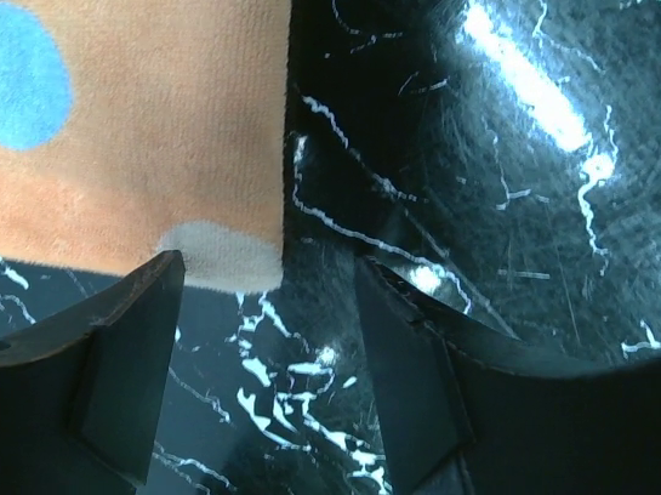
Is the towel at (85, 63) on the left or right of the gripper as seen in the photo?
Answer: left
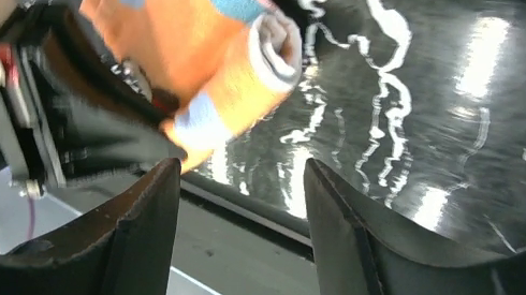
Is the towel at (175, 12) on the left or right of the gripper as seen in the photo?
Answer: left
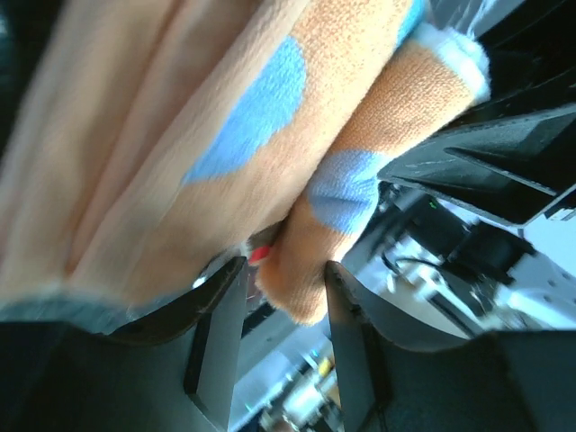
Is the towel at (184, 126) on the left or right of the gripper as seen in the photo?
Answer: left
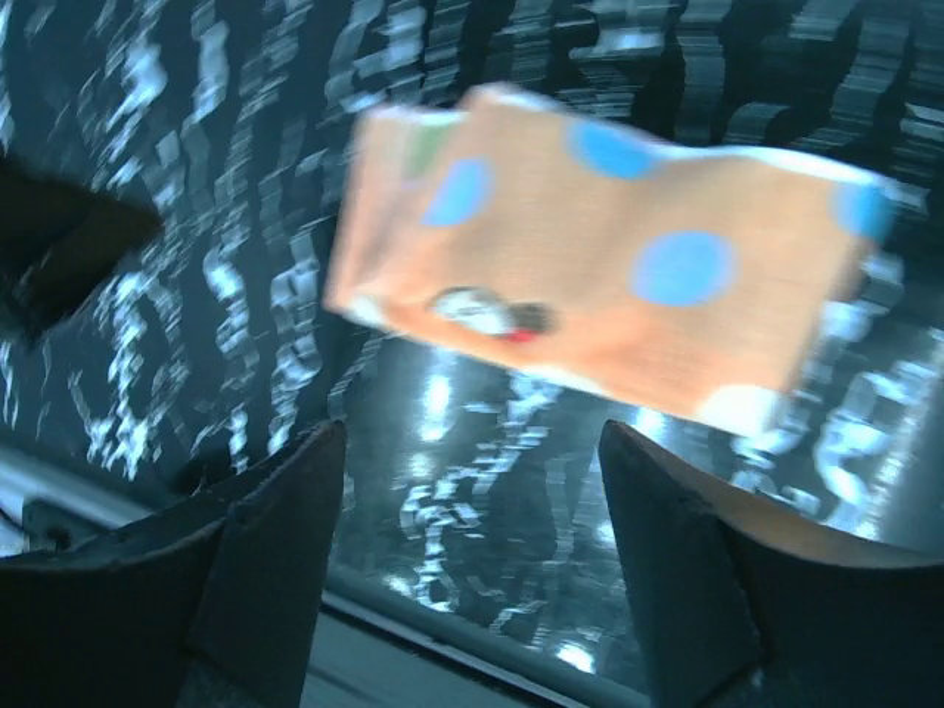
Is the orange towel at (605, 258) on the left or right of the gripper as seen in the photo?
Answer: right
